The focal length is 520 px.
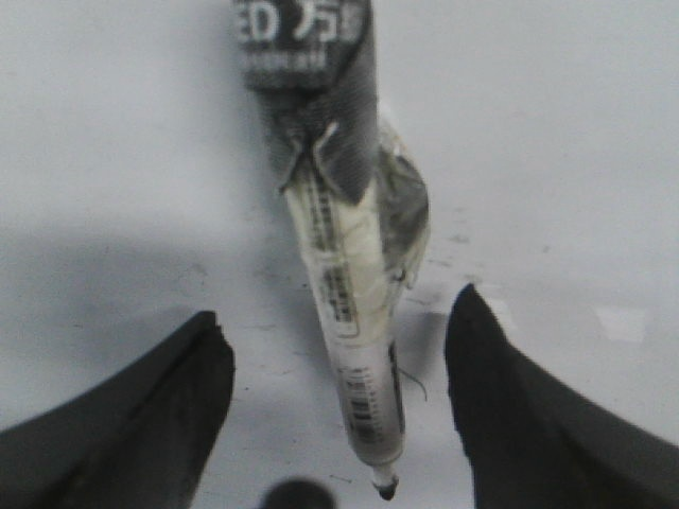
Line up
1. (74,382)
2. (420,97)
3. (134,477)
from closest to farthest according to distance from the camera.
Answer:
(134,477), (420,97), (74,382)

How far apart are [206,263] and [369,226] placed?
0.054 m

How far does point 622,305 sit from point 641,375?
0.080 feet

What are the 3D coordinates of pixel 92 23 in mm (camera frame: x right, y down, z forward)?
(-50, -42, 106)

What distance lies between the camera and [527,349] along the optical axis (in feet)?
0.448

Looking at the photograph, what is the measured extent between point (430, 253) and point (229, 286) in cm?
5.2

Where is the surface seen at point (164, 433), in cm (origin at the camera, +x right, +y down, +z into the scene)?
(-2.9, 3.4, 8.8)

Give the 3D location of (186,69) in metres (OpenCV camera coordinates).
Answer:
(-0.032, -0.034, 0.109)

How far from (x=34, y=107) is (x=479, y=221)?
0.336 feet

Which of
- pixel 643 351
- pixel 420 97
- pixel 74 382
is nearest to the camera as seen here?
pixel 420 97

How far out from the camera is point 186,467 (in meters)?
0.099

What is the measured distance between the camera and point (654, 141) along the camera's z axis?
4.23 inches

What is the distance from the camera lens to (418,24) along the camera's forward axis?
0.101 m

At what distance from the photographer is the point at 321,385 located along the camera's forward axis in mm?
149

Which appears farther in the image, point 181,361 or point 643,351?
point 643,351

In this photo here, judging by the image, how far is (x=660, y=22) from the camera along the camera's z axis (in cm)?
9.7

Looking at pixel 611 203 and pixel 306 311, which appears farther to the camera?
pixel 306 311

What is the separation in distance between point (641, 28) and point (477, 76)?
0.099 ft

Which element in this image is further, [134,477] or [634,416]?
[634,416]

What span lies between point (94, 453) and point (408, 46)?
86mm

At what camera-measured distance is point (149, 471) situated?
0.269 ft

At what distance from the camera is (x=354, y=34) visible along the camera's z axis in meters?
0.078

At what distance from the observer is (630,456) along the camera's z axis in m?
0.064
